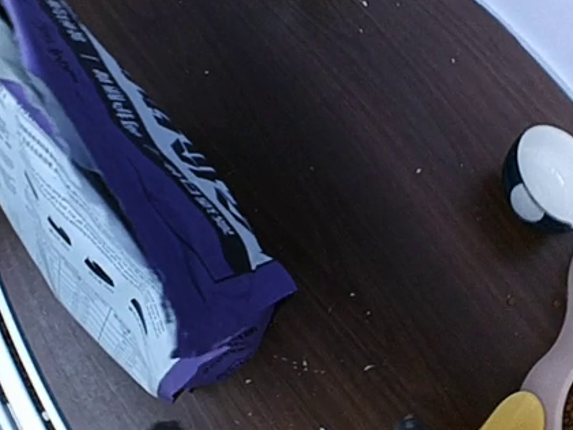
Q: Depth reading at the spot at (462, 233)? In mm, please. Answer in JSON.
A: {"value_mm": 444}
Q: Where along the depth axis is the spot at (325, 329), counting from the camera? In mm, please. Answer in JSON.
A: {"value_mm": 393}
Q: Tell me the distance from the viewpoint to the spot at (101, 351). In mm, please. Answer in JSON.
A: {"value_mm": 364}
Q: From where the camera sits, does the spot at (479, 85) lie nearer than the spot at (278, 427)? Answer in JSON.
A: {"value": false}
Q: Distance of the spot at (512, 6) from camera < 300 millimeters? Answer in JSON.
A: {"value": false}
